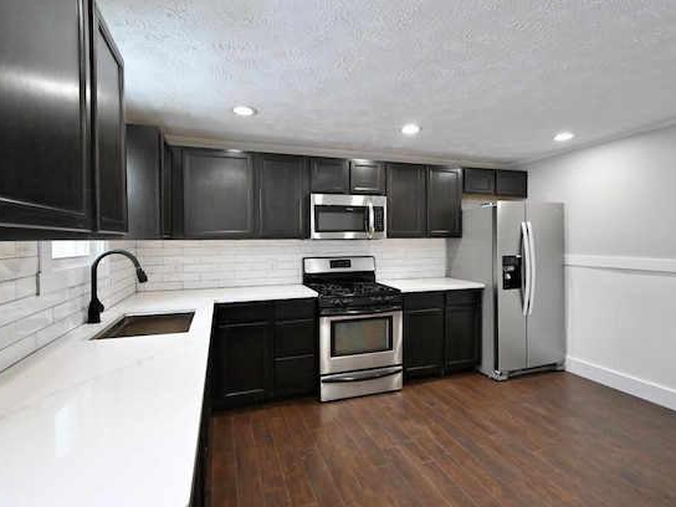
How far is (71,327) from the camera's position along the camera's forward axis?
67.8 inches

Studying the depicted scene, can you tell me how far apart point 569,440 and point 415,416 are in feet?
3.44

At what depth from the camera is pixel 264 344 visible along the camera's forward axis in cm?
287

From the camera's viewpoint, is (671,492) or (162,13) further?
(671,492)

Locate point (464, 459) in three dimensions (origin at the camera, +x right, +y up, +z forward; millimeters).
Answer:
(804, -1309, 2143)

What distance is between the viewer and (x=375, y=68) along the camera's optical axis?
1.85 metres

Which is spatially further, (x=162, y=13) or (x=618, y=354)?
(x=618, y=354)

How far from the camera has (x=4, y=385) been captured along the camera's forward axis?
109 cm

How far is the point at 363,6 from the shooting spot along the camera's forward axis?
1.36 m

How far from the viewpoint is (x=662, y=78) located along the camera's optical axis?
1963 millimetres

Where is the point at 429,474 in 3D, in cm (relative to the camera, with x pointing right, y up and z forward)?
(55, -132, 201)

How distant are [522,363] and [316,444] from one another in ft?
7.49

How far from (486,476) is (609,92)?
8.19ft

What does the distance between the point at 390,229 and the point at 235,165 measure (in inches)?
64.1

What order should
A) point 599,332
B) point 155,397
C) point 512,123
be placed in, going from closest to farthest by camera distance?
point 155,397 → point 512,123 → point 599,332

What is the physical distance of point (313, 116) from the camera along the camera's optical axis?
258 cm

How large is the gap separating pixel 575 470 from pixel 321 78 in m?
2.78

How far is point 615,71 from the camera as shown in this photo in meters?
1.87

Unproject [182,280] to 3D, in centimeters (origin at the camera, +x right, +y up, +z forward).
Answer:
(-145, -25, 320)

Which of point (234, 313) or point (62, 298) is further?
point (234, 313)

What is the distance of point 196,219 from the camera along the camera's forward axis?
2.96 metres

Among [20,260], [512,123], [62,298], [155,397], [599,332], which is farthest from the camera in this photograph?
[599,332]

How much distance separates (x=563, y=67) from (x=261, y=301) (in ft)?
8.31
